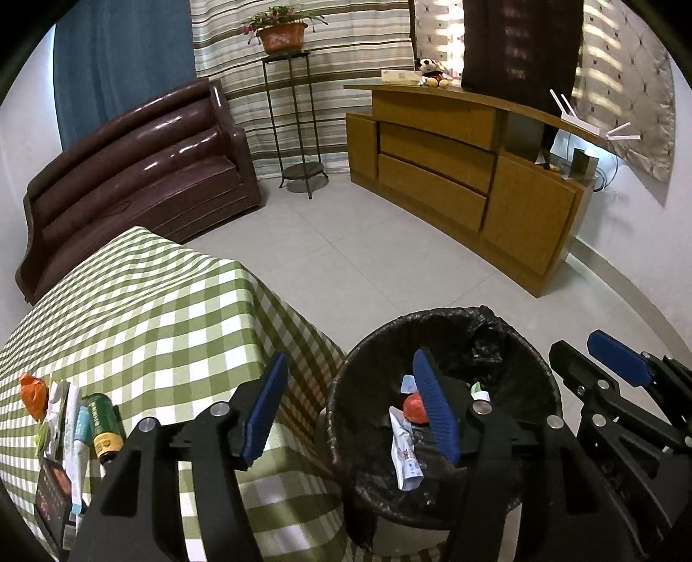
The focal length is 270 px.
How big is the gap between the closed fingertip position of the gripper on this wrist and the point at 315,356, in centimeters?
22.3

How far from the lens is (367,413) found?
10.14 inches

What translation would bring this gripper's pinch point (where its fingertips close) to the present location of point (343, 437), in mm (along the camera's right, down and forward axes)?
(-6, 90, 72)

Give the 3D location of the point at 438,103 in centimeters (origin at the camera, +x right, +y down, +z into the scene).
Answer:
(33.8, -71.6, 79.1)

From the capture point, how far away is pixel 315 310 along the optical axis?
95.8 centimetres

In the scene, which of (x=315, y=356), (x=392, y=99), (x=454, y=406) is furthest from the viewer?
(x=392, y=99)

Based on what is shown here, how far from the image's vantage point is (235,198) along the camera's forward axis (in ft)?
4.585

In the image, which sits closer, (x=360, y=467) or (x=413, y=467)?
(x=360, y=467)

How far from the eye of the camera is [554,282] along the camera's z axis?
3.084 ft

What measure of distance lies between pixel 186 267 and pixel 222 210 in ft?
4.393

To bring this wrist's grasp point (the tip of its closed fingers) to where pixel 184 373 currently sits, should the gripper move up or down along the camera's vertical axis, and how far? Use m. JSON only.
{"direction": "down", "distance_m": 0.020}

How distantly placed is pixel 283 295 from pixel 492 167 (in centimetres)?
93.9

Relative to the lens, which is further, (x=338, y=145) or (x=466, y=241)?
(x=338, y=145)

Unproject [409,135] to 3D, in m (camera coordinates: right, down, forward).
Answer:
(0.272, -0.715, 1.048)

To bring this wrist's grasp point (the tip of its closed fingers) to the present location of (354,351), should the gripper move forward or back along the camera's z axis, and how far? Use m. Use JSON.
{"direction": "forward", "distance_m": 0.124}

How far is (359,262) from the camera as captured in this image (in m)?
1.123

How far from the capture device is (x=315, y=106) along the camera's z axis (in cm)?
144.6

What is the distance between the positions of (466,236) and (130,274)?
3.904 feet

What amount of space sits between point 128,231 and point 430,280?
986 millimetres

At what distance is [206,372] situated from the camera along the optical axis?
146 millimetres

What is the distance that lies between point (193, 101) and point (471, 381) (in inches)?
86.45

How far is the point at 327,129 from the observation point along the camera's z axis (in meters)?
1.575

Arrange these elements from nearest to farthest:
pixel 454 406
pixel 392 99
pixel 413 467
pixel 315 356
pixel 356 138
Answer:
pixel 454 406 < pixel 413 467 < pixel 315 356 < pixel 392 99 < pixel 356 138

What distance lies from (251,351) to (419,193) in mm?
1239

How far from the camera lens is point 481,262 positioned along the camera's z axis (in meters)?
1.063

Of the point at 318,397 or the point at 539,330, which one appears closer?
the point at 318,397

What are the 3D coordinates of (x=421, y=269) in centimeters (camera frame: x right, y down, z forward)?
(29.1, -8.6, 105.8)
